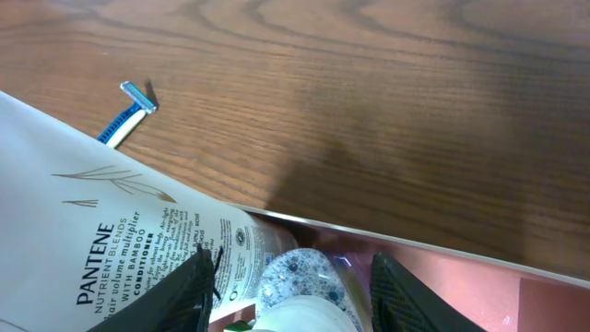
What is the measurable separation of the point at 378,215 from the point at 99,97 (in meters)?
0.360

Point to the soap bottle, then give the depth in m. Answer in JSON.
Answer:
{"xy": [296, 276], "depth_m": 0.132}

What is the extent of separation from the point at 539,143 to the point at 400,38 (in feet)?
0.446

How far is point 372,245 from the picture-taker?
0.714 ft

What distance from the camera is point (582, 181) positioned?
0.631ft

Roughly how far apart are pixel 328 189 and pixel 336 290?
124 mm

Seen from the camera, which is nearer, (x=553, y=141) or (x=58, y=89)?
(x=553, y=141)

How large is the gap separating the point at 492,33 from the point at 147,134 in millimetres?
338

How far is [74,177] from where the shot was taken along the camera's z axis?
75mm

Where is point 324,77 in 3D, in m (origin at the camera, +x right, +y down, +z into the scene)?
(0.029, -0.081, 0.276)

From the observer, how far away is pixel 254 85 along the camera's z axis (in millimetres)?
298

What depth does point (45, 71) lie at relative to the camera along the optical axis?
423 mm

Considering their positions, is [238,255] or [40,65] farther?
[40,65]

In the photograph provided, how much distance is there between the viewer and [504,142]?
21.3 cm

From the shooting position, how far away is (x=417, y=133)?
0.235 m

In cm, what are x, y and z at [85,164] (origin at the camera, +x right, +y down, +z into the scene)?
(-5.4, 0.0, 7.7)

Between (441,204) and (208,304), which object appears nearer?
(208,304)

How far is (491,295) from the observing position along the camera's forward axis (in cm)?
18.7
